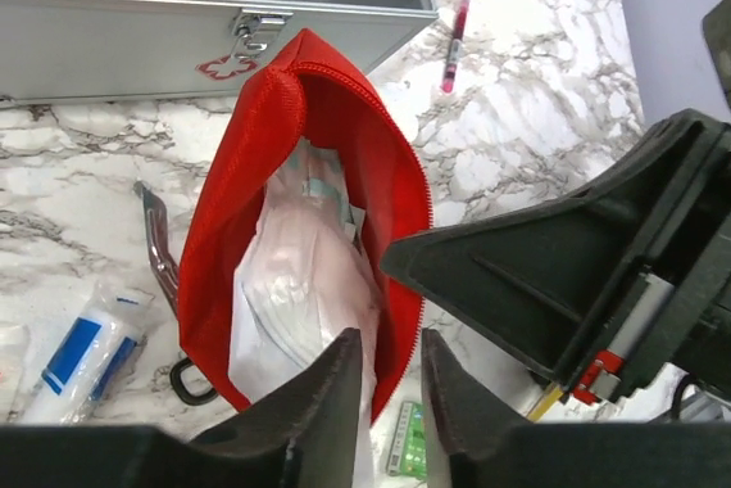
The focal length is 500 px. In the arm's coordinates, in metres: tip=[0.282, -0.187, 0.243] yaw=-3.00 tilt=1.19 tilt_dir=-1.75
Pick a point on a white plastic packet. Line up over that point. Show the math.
White plastic packet: pixel (303, 281)
Where the gripper would land: (190, 361)
Offset right in the picture ~ -0.007 m, after correcting for the viewing angle (in raw pixels, the point is right of the landing spot)
Offset up in the picture ~ 0.023 m
Picture right, in the arm's axes = (cos(yaw), sin(yaw)) = (cos(-3.00), sin(-3.00)) = (-0.990, -0.141)
Picture up, in the arm's axes = (-sin(yaw), cos(yaw)) = (0.141, -0.990)
Move = offset right * picture right + offset up * picture up = -0.007 * (-0.990, -0.141) + 0.023 * (0.141, -0.990) = (0.010, -0.022) m
Goal = tip + move = (0.282, -0.187) + (0.010, -0.022) = (0.292, -0.209) m
Length of the move = sqrt(0.010**2 + (-0.022)**2) = 0.024 m
Already lined up (within 0.02 m)? 0.024 >= 0.02, so no
